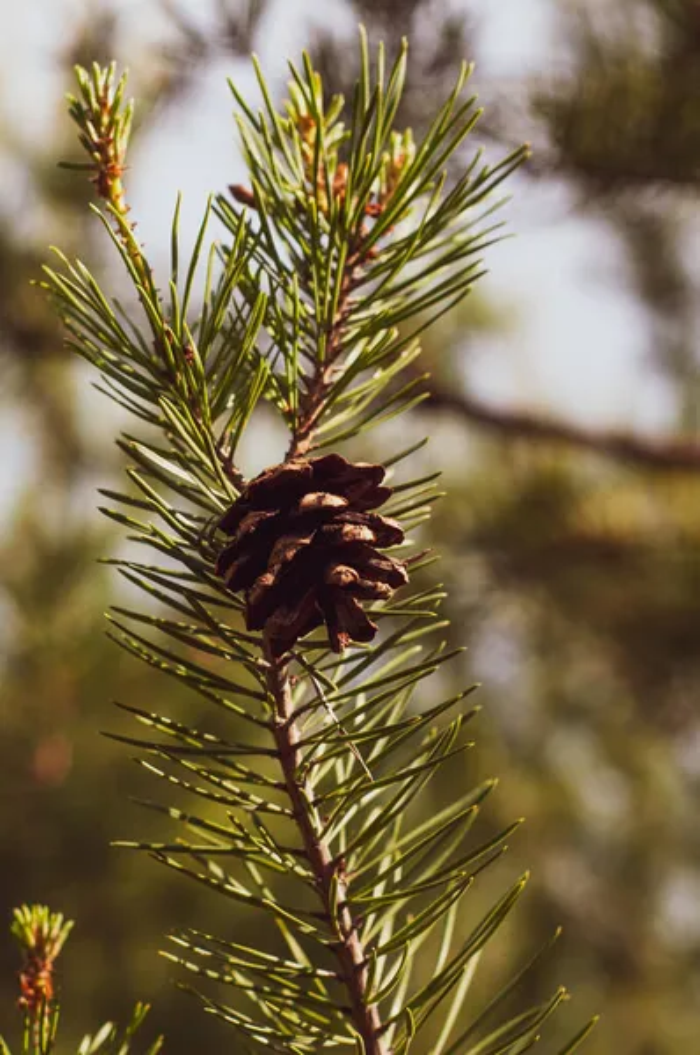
Can you estimate how wide the branch stem at pixel (x=322, y=858) actually is in cm? Digits only.
0.6
What's the distance from my viewpoint to the branch stem at pixel (x=322, y=858) in cm? Digits only.
32.1
